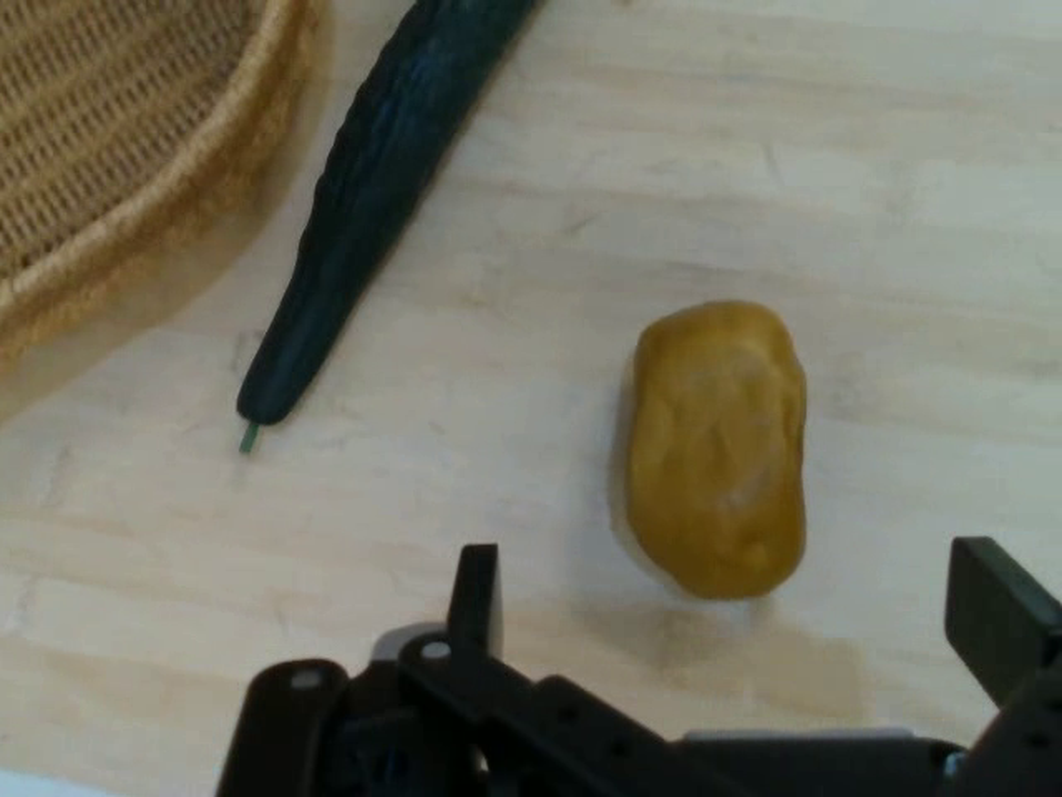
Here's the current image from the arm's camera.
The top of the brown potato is 2.0 inches above the work surface.
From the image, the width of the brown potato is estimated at 2.0 inches.
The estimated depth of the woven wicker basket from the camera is 15.3 inches.
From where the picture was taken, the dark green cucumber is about 13.7 inches away.
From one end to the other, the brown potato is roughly 3.6 inches.
